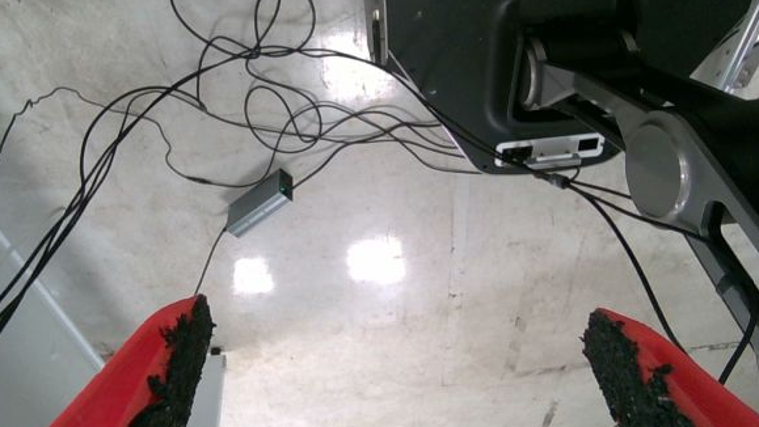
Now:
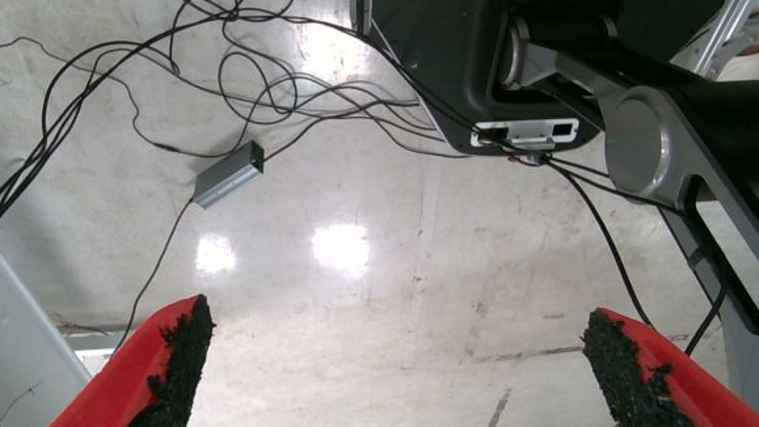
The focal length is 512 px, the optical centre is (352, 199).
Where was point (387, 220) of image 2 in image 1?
[418, 239]
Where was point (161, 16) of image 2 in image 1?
[188, 57]
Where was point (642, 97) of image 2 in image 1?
[659, 123]
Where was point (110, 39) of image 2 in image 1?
[141, 84]
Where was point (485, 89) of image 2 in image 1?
[506, 110]
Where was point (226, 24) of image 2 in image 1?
[248, 61]
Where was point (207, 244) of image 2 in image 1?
[243, 270]
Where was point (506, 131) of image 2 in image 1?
[530, 149]
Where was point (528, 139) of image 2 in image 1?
[554, 156]
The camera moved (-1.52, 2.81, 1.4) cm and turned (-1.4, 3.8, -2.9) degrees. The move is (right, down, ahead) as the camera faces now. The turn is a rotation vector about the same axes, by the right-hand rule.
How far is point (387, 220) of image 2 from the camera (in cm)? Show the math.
Match in image 1: (418, 239)
Lens distortion: small
Corrected for the turn = (418, 239) rotated by (1.4, -3.8, 2.9) degrees = (382, 229)
Shift in y = 229 − 220 = 9 px, too small to triangulate
Depth ≈ 164.5 cm
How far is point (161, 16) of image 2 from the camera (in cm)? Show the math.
Match in image 1: (188, 57)
Lens distortion: small
Corrected for the turn = (188, 57) rotated by (1.4, -3.8, 2.9) degrees = (156, 31)
Shift in y = 31 − 16 = 15 px
Pixels from centre = 31 − 199 = -168 px
Depth = (focal length × move down − pixels from centre × move ahead) / shift = (512 × 2.81 − (-168) × 1.4) / 15 = (1438.72 − (-235.2)) / 15 = 1673.92 / 15 = 111.6 cm
